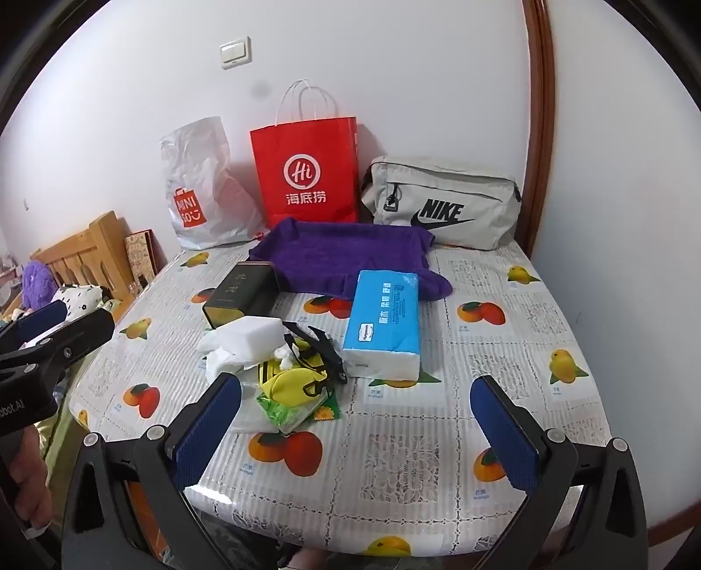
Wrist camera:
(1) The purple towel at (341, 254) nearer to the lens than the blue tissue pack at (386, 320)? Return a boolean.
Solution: false
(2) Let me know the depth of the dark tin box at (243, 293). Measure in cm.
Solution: 37.0 cm
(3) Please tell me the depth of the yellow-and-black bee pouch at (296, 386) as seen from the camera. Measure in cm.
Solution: 25.9 cm
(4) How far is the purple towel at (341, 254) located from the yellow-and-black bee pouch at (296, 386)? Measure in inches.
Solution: 13.6 in
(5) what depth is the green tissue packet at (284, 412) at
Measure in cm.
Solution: 25.7 cm
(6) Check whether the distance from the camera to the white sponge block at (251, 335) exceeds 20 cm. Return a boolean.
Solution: true
